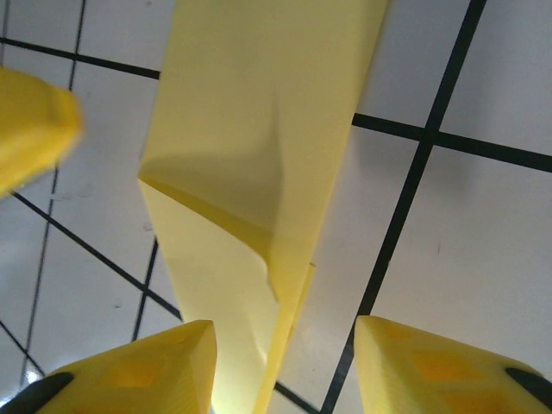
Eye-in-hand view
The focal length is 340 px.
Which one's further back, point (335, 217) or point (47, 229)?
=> Point (47, 229), I'd say.
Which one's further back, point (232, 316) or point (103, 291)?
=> Point (103, 291), I'd say.
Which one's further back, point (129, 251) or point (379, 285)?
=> Point (129, 251), I'd say.
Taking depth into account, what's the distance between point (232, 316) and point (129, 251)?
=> roughly 7.0 centimetres
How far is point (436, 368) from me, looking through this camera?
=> 7.1 centimetres.
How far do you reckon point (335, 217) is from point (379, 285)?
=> approx 2.6 centimetres
